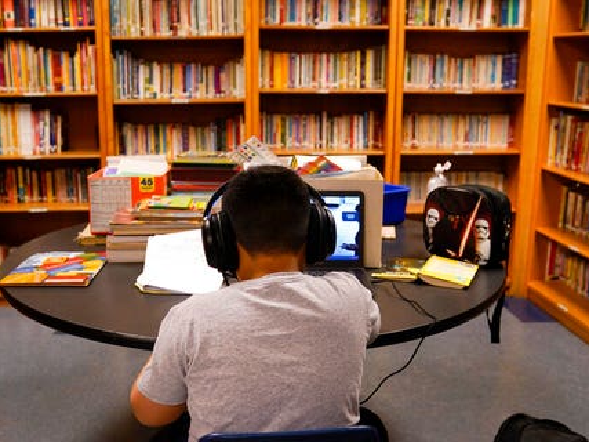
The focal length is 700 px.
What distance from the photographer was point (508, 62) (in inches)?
161

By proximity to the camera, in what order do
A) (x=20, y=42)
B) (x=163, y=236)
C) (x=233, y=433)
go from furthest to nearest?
(x=20, y=42)
(x=163, y=236)
(x=233, y=433)

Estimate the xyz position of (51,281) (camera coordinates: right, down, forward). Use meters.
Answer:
(-0.68, 0.17, 1.91)

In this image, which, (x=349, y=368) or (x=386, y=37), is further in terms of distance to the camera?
(x=386, y=37)

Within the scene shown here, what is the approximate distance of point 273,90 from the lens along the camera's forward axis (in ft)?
12.7

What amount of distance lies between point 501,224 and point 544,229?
7.08 ft

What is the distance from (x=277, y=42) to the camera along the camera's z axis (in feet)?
13.4

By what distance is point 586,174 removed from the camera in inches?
146

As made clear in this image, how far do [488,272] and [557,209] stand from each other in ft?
7.63

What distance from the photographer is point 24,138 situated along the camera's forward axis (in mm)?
3852

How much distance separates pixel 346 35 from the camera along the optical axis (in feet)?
13.5

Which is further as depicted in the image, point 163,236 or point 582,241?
point 582,241

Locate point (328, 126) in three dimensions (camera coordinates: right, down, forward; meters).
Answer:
(0.20, -0.55, 4.07)

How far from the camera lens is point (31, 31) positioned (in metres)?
3.67

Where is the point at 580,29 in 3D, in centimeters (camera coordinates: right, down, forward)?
(154, -103, 384)

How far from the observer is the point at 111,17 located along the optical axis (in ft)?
12.2

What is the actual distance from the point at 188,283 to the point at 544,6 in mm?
2940

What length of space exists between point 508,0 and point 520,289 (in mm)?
1674

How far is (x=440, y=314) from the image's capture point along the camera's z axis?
5.61 ft

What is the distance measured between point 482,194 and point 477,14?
227 centimetres

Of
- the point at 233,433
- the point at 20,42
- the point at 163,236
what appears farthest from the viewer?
the point at 20,42

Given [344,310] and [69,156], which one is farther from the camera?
[69,156]

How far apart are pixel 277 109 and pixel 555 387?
86.0 inches
